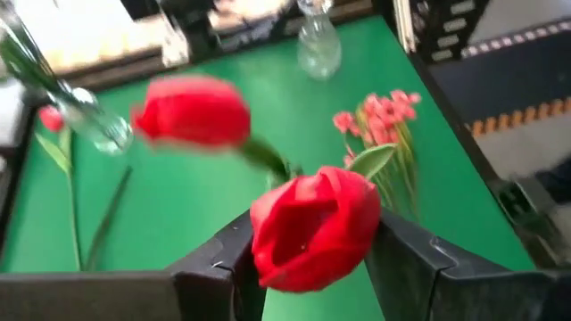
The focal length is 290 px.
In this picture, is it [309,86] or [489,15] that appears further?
[489,15]

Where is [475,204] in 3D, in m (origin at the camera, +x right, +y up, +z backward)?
(0.251, -0.056, -0.385)

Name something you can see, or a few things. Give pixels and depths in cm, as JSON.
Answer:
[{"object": "red tulip", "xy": [314, 226], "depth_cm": 7.0}]

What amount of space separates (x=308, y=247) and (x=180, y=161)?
44.7 centimetres

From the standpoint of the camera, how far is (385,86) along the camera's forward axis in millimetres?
494

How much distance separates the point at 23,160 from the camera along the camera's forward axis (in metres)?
0.52

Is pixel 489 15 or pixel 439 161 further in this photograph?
pixel 489 15

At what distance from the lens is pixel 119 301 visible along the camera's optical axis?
1.40 inches

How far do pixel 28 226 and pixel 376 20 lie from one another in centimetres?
71.5

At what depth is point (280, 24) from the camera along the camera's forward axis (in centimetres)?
54.7

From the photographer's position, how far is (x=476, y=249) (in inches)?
14.17

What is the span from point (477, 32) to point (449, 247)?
2.03m

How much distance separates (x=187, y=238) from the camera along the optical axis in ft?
1.37

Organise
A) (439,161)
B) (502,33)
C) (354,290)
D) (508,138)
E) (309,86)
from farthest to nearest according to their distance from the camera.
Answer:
1. (502,33)
2. (508,138)
3. (309,86)
4. (439,161)
5. (354,290)

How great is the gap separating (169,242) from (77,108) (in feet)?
0.80

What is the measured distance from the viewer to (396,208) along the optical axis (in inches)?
15.54

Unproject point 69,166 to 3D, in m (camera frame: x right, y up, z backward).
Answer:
(-0.380, -0.005, -0.496)

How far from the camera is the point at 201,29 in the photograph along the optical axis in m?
0.53
